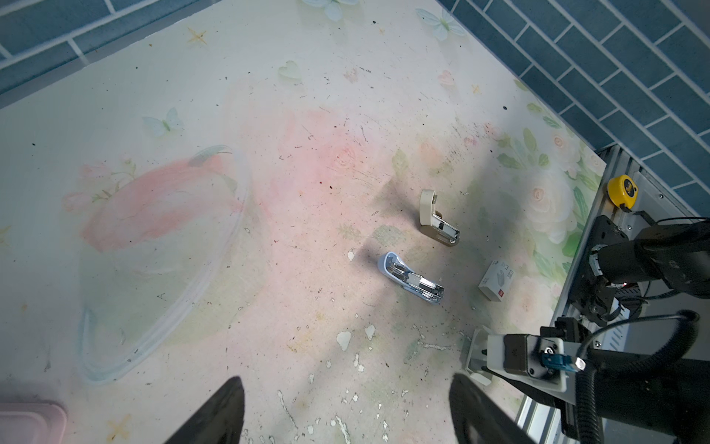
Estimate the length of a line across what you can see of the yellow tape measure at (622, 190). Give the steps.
Actual size ≈ 6.8 cm
Opposite edges: (617, 177), (630, 211)
Size in the image = √((630 - 617)² + (211 - 177)²) = 36 px
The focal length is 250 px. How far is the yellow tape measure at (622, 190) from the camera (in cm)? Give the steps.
Distance = focal length · actual size / size in the image = 250 · 6.8 / 36 = 47.2 cm
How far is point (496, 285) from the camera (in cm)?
36.4
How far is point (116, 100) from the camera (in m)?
0.317
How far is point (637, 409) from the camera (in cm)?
19.8
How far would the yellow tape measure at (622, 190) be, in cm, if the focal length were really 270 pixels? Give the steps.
Distance = focal length · actual size / size in the image = 270 · 6.8 / 36 = 51.0 cm
